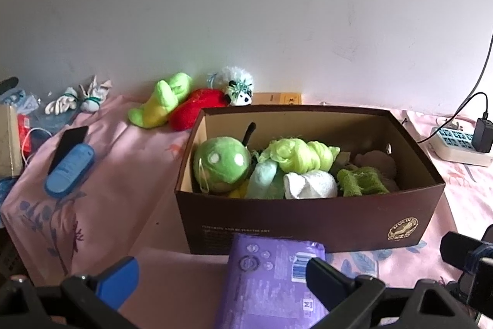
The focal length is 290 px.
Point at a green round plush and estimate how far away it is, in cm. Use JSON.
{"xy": [222, 165], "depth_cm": 36.3}
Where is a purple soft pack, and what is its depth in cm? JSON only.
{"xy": [271, 288], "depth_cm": 25.6}
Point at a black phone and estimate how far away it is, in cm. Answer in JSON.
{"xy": [68, 140], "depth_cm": 63.8}
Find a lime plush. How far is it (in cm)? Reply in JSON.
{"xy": [161, 104], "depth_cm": 62.5}
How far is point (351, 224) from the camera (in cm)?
30.3
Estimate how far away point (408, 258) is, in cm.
32.8
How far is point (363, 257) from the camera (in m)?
0.34
